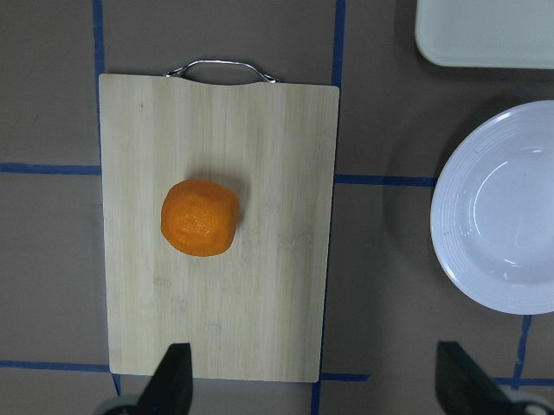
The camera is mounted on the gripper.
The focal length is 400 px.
> In a 180-degree rotated copy of this photo, is the gripper to the right of the orange @ [201, 209]?
no
> In the camera's view, would moving the gripper a little to the left bring it sideways nearer to the orange @ [201, 209]?
yes
> If something struck the plate @ [493, 196] on its left as seen in the photo, would the plate @ [493, 196] move toward the middle or the edge of the frame?
the edge
> If a crop mistakenly cut the plate @ [493, 196] out of the photo, which half was kept, right or left?
left
